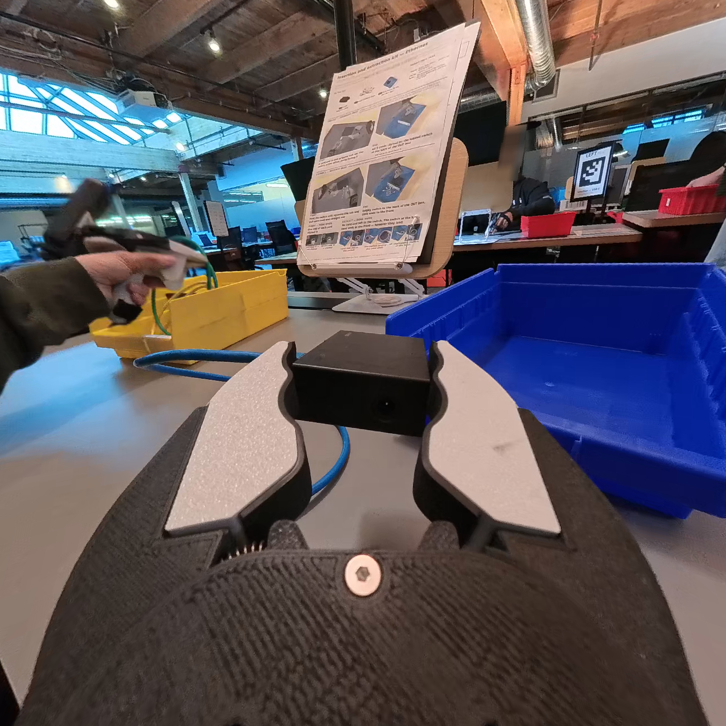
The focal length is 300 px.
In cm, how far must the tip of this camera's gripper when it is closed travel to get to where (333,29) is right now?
606.1

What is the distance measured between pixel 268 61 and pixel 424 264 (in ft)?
21.638

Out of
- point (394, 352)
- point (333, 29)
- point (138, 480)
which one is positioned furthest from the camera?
point (333, 29)

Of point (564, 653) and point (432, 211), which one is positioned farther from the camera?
point (432, 211)

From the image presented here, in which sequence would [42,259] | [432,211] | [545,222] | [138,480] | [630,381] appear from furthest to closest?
[545,222] > [432,211] > [42,259] > [630,381] > [138,480]

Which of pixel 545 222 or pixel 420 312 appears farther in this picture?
pixel 545 222

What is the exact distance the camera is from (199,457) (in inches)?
2.94

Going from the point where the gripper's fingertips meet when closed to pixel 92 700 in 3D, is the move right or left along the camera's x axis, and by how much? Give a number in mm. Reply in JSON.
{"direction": "left", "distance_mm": 34}

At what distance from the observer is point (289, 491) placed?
7.0 cm

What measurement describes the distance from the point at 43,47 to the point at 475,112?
5630mm

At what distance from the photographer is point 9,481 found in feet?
0.880

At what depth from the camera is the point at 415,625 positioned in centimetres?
4.5

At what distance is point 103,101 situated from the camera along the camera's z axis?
4.563 meters

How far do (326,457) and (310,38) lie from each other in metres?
5.924

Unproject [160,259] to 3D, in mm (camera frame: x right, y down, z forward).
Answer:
(-287, -146, 432)

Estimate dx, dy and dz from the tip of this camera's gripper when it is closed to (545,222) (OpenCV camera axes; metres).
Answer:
(0.916, -0.694, 1.381)

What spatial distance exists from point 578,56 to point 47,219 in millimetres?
8861

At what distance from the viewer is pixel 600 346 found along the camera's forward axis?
0.389m

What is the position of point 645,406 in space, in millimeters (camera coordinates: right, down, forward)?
(252, 39, 272)

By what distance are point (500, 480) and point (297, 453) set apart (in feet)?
0.158

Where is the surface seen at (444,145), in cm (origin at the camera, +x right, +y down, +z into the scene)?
(13.6, -36.5, 51.0)

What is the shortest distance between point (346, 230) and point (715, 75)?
25.044 feet

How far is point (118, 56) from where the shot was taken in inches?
163.81

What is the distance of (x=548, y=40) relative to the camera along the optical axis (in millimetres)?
3825

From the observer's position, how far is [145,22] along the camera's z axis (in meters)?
3.746

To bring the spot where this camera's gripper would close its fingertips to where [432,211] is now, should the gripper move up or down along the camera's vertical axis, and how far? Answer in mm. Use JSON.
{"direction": "up", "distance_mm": 247}
